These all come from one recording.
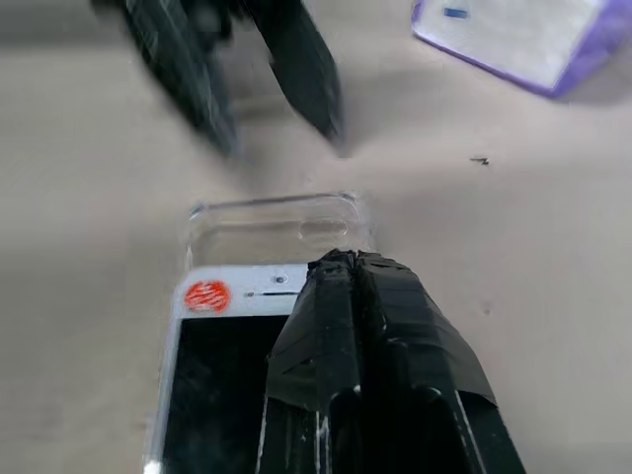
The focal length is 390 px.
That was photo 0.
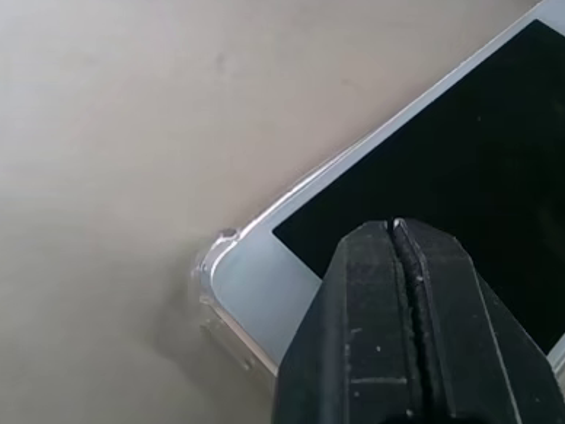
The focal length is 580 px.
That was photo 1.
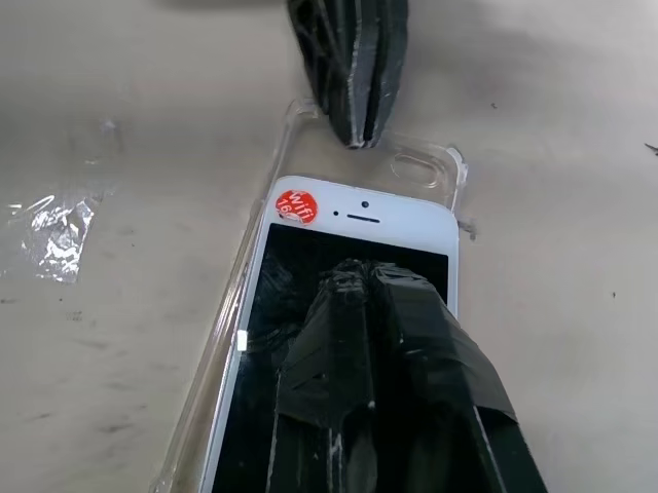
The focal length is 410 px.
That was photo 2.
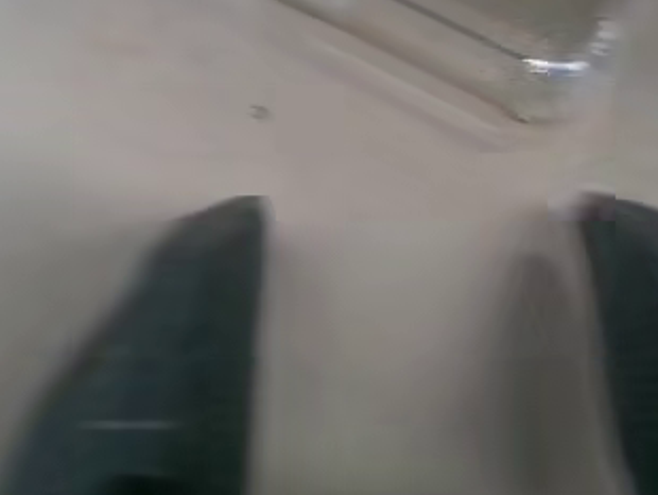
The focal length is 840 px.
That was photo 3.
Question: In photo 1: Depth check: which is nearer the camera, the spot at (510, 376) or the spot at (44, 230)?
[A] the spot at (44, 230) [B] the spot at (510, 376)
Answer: [B] the spot at (510, 376)

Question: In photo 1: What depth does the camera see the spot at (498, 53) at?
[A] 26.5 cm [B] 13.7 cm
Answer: [B] 13.7 cm

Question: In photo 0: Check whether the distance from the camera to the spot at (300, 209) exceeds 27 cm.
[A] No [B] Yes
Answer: [A] No

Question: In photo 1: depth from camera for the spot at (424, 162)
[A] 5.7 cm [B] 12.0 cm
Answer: [B] 12.0 cm

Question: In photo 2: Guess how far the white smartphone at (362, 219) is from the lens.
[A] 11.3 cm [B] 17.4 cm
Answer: [A] 11.3 cm

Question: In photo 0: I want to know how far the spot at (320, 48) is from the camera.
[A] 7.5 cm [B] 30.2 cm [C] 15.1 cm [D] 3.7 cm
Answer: [C] 15.1 cm

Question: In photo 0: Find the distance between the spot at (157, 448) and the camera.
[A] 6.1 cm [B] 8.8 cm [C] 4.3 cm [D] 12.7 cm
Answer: [B] 8.8 cm

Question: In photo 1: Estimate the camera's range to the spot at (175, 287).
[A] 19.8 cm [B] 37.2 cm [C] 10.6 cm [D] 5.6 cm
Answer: [C] 10.6 cm

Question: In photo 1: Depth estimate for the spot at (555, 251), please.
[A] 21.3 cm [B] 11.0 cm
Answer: [B] 11.0 cm

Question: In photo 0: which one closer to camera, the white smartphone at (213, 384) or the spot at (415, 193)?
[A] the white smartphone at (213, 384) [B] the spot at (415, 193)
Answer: [A] the white smartphone at (213, 384)

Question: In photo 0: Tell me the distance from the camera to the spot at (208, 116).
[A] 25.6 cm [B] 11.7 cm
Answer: [B] 11.7 cm

